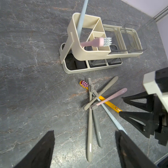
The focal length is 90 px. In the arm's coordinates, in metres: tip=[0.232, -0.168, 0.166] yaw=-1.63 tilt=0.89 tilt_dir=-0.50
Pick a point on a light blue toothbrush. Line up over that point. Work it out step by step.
Light blue toothbrush: at (81, 17)
Spot straight below the gripper: (53, 124)
Error right in the image: about 0.015 m
Error up in the image: about 0.191 m
Image right, in the arm's axes = (cos(yaw), sin(yaw)) = (cos(-1.63), sin(-1.63)) = (-0.059, -0.998)
Image up, in the arm's axes = (-sin(yaw), cos(yaw)) = (0.998, -0.059)
Move = error right * image right + error up * image up = 0.015 * (-0.059, -0.998) + 0.191 * (0.998, -0.059) = (0.190, -0.026) m
Target = tip + move = (0.232, -0.168) + (0.190, -0.026) = (0.422, -0.194) m
Length of the move = sqrt(0.190^2 + (-0.026)^2) = 0.192 m
Lined up to begin with (within 0.02 m)? 0.192 >= 0.02, so no
